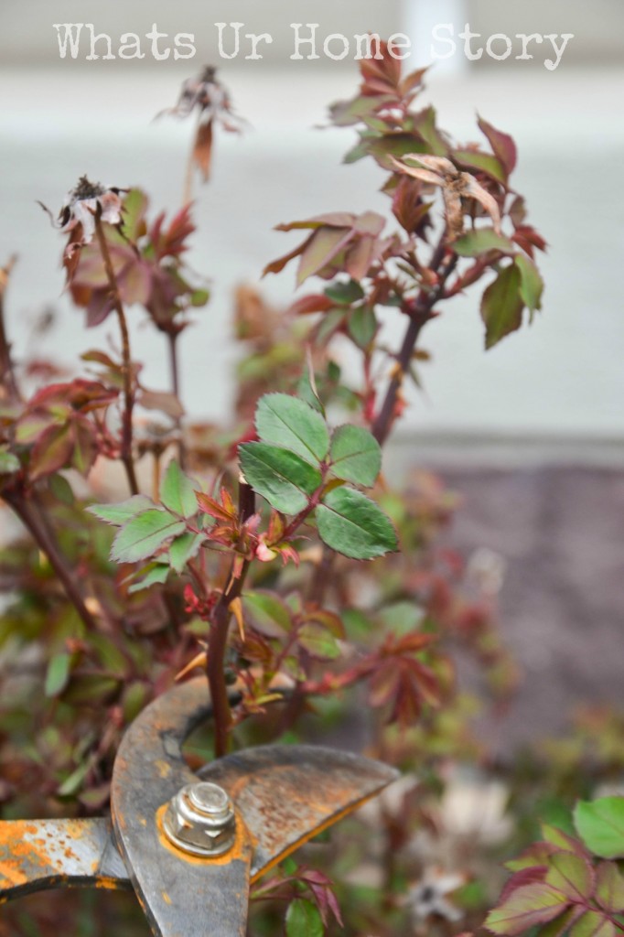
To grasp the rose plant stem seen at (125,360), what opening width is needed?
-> 3 mm
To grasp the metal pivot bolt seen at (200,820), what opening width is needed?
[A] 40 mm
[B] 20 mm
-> B
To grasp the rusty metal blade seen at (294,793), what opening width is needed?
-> 29 mm
